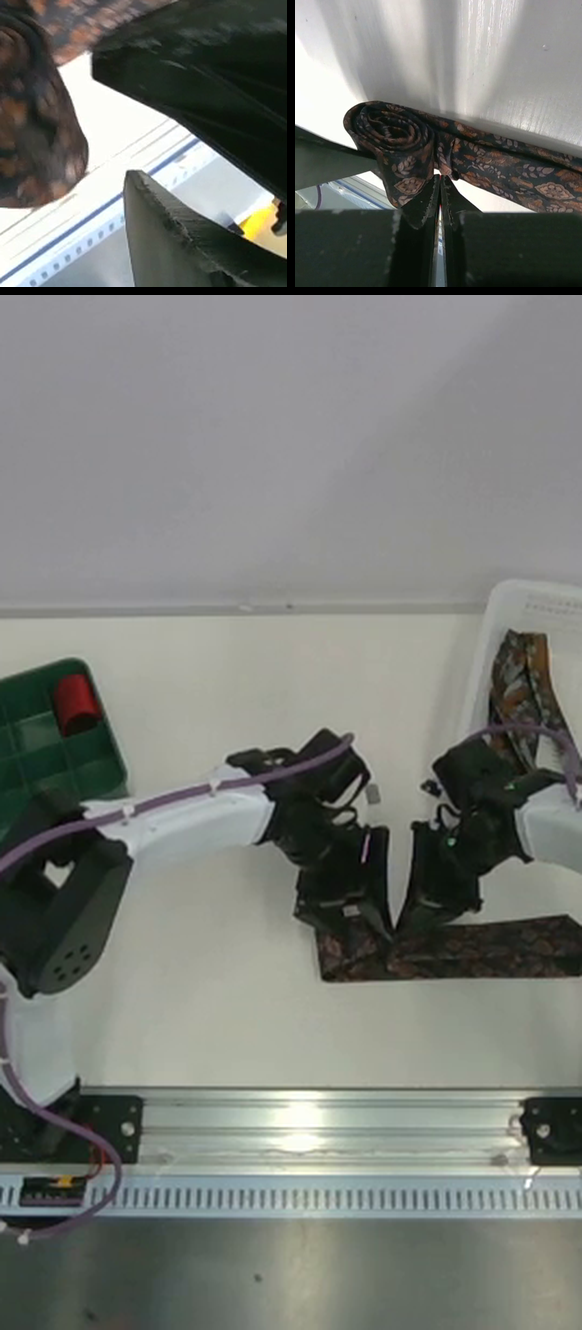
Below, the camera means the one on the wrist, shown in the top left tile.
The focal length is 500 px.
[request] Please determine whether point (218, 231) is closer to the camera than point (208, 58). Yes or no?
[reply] yes
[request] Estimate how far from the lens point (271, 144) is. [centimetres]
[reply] 14.0 cm
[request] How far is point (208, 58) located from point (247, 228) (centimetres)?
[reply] 80.8 cm
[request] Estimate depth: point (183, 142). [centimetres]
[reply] 39.1 cm
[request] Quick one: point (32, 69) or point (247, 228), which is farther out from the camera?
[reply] point (247, 228)
